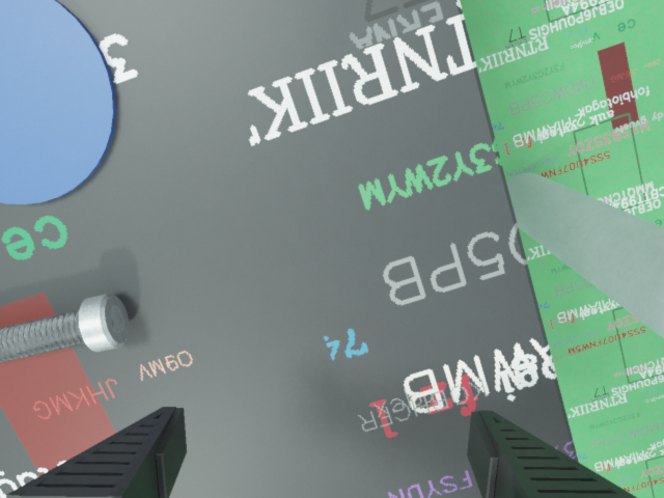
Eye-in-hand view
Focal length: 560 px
does the coaster at (x=50, y=102) exceed 300 mm in distance from the camera
True or false?
false
How far off is the bolt at (x=68, y=330) from whoever took this picture? I need it in mm. A rough figure will do.
244 mm, roughly.
Which is the far one, the spot at (x=431, y=43) or the spot at (x=628, y=254)?
That would be the spot at (x=628, y=254).
From where this photo was taken, how far away is the spot at (x=294, y=406)? I need it in mm. A rough figure will do.
Maybe 275 mm.
Find the distance between the coaster at (x=50, y=102) and the bolt at (x=68, y=330). I need it in mm. A rough figure will do.
Just about 98 mm.
Guess how far the spot at (x=63, y=272) is from the lens. I need it in mm. A rough figure will do.
Looks like 257 mm.
Is the spot at (x=298, y=424) or is the spot at (x=246, y=117) the farther one from the camera?
It's the spot at (x=298, y=424).
How far away from the viewer does the spot at (x=424, y=353) sit? I need it in mm. A rough figure will do.
266 mm.
